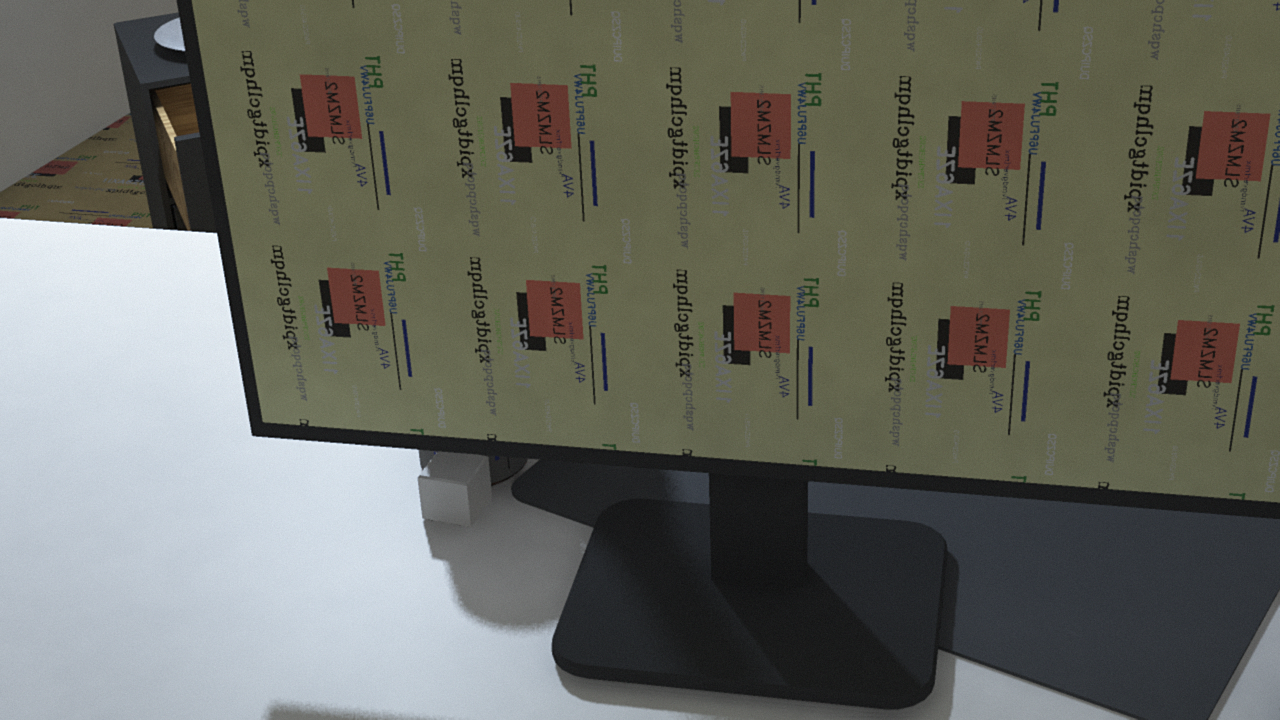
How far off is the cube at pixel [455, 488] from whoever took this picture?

Approximately 117.0 centimeters.

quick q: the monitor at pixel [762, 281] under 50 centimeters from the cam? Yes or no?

No.

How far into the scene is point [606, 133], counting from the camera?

Approximately 95.9 centimeters.

